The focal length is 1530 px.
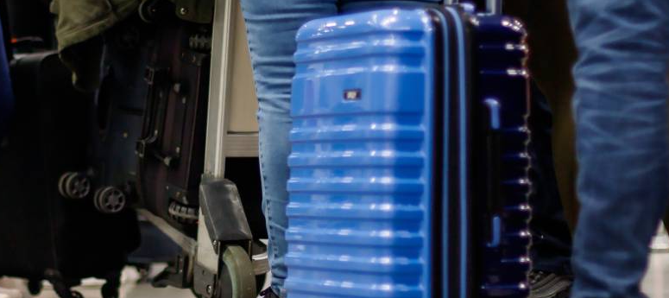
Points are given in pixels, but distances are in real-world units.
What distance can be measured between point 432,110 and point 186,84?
1049mm

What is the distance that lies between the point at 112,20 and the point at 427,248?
1.19 meters

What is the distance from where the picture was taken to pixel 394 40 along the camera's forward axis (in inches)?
86.4

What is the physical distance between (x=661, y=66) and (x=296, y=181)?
606 mm

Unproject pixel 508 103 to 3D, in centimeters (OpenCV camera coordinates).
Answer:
(25, -7, 226)

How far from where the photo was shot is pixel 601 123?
213cm

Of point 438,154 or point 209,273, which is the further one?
point 209,273

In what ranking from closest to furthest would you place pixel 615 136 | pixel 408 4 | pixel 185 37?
pixel 615 136
pixel 408 4
pixel 185 37

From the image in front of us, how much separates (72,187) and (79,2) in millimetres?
489

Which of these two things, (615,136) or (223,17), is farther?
(223,17)

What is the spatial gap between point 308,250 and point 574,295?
1.41ft

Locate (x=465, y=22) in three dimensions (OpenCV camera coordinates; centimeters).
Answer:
(19, -18, 220)

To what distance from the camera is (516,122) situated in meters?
2.27

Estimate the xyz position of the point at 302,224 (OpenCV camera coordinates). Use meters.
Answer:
(-0.05, 0.12, 2.42)

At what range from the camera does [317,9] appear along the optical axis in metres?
2.59

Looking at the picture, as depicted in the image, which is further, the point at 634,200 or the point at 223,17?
the point at 223,17

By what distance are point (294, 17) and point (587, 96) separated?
0.61 meters

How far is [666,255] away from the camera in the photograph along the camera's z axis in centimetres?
555

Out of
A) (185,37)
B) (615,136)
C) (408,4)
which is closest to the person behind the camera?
(615,136)

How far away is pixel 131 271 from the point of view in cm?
461

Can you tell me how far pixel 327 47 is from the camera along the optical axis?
91.8 inches

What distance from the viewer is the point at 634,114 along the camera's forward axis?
83.3 inches

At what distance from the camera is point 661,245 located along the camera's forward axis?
6032 mm
